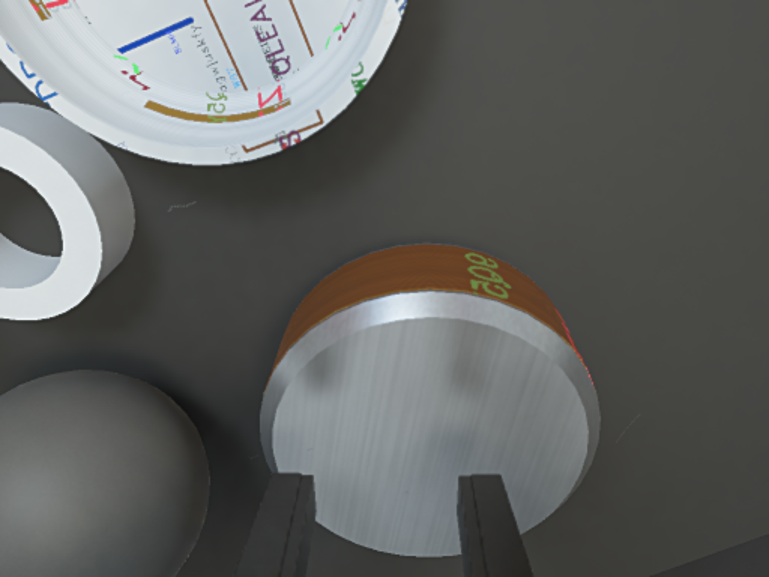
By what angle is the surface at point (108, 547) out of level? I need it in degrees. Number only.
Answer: 48
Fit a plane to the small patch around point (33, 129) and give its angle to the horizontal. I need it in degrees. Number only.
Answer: 90
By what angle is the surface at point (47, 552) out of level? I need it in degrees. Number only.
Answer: 36
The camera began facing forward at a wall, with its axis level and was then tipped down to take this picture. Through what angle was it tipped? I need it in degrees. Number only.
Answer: 62
